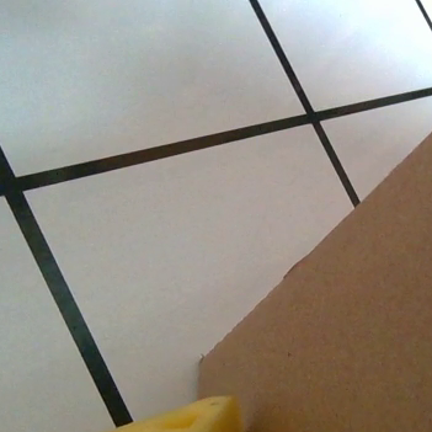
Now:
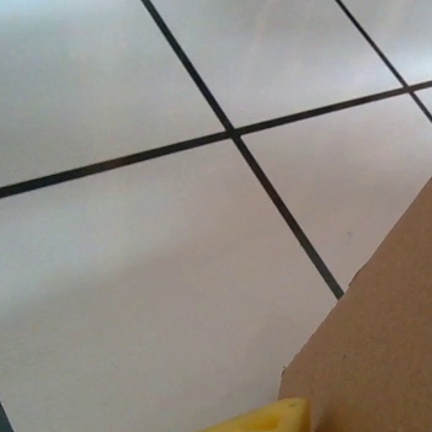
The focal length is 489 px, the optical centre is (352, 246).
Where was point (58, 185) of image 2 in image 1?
[154, 161]
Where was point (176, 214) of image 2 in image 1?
[265, 204]
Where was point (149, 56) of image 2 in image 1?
[232, 16]
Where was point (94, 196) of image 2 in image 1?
[189, 177]
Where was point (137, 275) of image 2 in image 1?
[233, 267]
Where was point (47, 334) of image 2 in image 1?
[156, 325]
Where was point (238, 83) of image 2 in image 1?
[316, 59]
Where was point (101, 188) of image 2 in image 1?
[195, 169]
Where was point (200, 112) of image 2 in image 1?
[282, 90]
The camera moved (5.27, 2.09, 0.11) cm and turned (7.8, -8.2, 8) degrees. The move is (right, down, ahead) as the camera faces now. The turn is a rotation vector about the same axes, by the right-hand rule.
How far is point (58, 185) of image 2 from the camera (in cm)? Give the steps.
In image 1: (154, 161)
Lens distortion: small
With the camera's turn undone = (154, 161) rotated by (-7.8, 8.2, -8) degrees = (228, 253)
Shift in x = 228 - 58 = 170 px
Pixels from centre = 228 - 352 = -124 px
Depth = (focal length * move right - pixels from centre * move ahead) / shift = (489 * 5.27 - (-124) * 0.11) / 170 = (2577.03 - (-13.64)) / 170 = 2590.67 / 170 = 15.2 cm
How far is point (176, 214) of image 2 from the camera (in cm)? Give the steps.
In image 1: (265, 204)
Lens distortion: small
With the camera's turn undone = (265, 204) rotated by (-7.8, 8.2, -8) degrees = (336, 278)
Shift in x = 336 - 176 = 160 px
Pixels from centre = 336 - 352 = -16 px
Depth = (focal length * move right - pixels from centre * move ahead) / shift = (489 * 5.27 - (-16) * 0.11) / 160 = (2577.03 - (-1.76)) / 160 = 2578.79 / 160 = 16.1 cm
